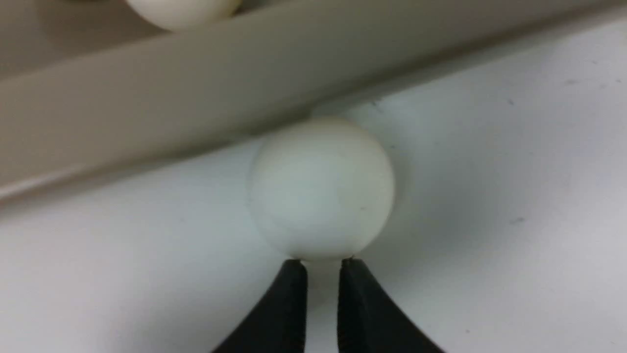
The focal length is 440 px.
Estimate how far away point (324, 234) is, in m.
0.135
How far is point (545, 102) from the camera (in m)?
0.163
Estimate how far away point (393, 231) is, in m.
0.139
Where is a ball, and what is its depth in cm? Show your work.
Pixel: (321, 183)
Edge pixels: (249, 192), (394, 186)
Apparent size = sqrt((394 - 249)^2 + (192 - 186)^2) = 145 px
Physical size: about 4.6 cm
Distance from the camera = focal length * physical size / apparent size = 440 * 4.6 / 145 = 14.0 cm
